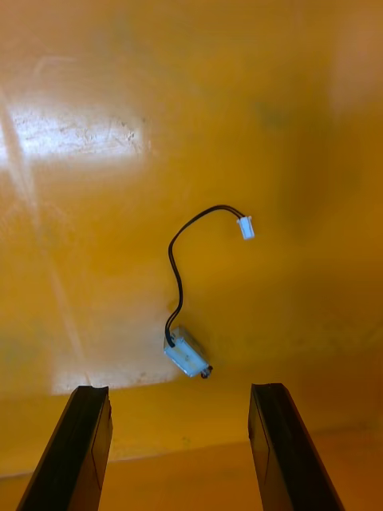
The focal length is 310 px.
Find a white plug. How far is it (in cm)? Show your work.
Position in the image: (245, 224)
Edge pixels: (243, 216), (248, 239)
Span in pixels = √((248 - 243)² + (239 - 216)²) = 24 px
Real span ≈ 1.0 cm
Distance = focal length × real span / span in pixels = 310 × 1.0 / 24 = 12.9 cm
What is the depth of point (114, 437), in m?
0.17
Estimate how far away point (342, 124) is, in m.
0.12
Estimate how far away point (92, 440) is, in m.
0.08
